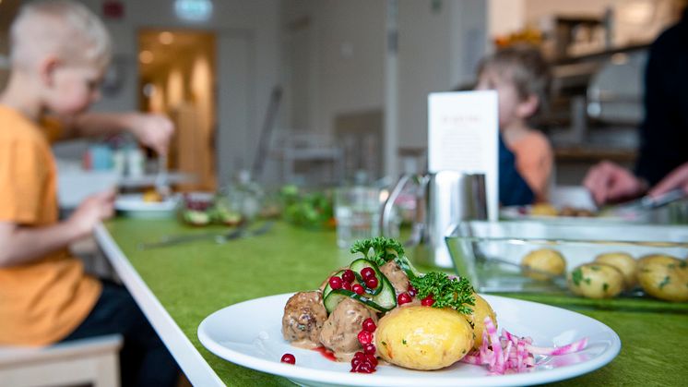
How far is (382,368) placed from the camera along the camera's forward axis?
1.72ft

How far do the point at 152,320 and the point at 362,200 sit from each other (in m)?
0.71

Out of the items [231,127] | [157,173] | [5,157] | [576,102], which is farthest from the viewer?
[231,127]

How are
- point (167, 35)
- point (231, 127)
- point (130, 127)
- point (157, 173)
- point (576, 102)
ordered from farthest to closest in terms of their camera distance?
1. point (167, 35)
2. point (231, 127)
3. point (157, 173)
4. point (576, 102)
5. point (130, 127)

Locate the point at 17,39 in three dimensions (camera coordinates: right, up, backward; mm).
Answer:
(-830, 392, -1693)

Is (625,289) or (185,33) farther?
(185,33)

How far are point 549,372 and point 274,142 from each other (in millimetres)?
9192

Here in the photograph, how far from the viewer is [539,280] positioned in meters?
0.88

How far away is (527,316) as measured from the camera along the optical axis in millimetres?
651

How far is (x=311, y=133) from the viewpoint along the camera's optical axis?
892cm

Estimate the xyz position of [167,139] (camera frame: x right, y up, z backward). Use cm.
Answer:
(-59, 18, -222)

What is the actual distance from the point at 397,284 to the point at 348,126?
731 cm

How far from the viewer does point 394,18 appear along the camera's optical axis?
6688 mm

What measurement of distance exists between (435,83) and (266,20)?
465 cm

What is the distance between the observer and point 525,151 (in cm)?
263

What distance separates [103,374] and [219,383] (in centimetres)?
113

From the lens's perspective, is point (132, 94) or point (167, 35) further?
point (167, 35)

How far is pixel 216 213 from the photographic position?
187cm

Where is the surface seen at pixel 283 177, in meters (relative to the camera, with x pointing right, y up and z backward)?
(-0.87, 0.23, -9.62)

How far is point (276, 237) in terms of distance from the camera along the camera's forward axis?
62.4 inches

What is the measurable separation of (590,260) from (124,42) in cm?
903

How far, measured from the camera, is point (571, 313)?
0.62 meters
